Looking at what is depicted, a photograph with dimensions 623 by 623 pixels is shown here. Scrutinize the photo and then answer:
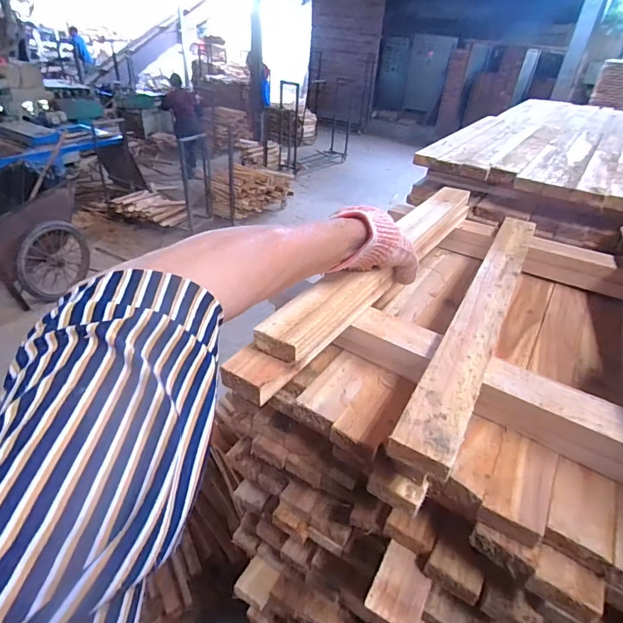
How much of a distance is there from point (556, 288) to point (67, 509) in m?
0.632

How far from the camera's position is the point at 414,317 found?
19.67 inches

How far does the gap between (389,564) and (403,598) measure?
1.03 inches

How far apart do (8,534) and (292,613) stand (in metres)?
0.504

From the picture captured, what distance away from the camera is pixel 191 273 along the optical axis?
0.748 ft

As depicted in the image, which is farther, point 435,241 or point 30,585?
point 435,241

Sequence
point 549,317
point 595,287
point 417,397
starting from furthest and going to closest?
point 595,287 > point 549,317 > point 417,397

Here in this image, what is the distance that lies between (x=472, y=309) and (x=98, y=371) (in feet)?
1.133

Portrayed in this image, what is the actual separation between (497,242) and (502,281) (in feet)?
0.382

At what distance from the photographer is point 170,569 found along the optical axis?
143.8 centimetres

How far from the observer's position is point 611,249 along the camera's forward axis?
0.644 meters

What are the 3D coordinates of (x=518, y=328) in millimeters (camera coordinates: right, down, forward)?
(248, 20, 494)

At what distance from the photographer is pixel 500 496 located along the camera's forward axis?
11.99 inches

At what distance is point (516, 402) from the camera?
13.42 inches

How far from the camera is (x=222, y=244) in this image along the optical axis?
252 mm

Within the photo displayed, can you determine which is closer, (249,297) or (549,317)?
(249,297)

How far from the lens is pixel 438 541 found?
350mm

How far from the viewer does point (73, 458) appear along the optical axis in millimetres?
145

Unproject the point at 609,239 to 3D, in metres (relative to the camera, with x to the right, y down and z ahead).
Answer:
(0.468, -0.112, 0.648)

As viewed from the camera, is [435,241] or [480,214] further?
[480,214]

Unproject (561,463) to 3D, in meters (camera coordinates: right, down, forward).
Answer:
(0.203, 0.124, 0.335)

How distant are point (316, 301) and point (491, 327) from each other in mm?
168

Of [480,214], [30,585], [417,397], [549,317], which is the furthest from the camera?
[480,214]
